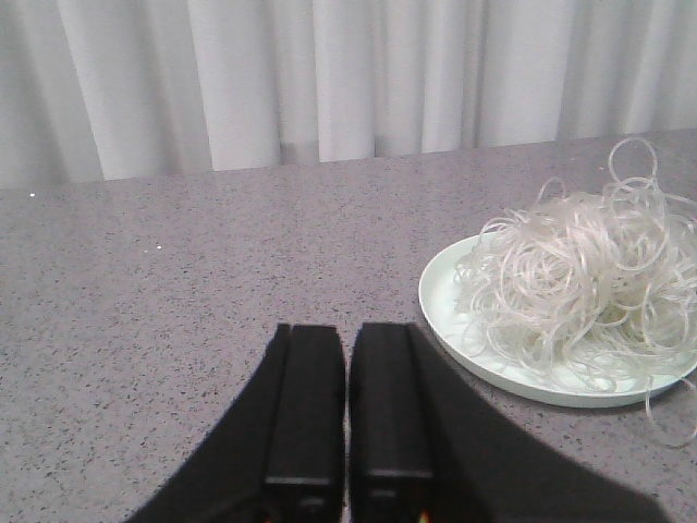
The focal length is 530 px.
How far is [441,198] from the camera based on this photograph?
1.832 ft

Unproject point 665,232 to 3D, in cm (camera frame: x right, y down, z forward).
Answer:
(18.5, -0.3, 31.6)

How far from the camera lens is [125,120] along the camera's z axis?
629mm

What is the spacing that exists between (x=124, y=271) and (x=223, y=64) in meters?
0.27

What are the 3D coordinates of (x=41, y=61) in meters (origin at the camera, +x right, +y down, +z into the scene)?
(-0.353, -0.202, 0.619)

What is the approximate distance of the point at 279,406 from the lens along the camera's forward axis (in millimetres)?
85

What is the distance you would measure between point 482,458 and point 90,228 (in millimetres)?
549

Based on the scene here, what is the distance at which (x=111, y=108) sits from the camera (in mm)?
614

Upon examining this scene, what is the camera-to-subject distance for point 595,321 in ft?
1.06

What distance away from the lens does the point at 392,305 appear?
403mm

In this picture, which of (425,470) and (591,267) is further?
(591,267)

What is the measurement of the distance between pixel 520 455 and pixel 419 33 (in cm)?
61.5

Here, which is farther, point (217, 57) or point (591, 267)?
point (217, 57)

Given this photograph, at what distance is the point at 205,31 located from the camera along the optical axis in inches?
22.83

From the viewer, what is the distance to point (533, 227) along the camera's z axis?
0.34m

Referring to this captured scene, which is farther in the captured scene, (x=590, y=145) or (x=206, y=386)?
(x=590, y=145)

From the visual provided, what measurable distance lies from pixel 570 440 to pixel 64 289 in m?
0.39

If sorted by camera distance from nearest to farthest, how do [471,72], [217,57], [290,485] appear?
1. [290,485]
2. [217,57]
3. [471,72]

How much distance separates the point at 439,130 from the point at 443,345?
0.39m

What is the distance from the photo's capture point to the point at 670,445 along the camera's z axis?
0.936ft

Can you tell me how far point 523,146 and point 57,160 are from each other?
0.59 meters

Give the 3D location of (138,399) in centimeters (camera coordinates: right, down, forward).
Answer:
(-13.1, 10.1, 33.4)

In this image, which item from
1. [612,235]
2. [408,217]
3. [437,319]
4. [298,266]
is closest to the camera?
[612,235]
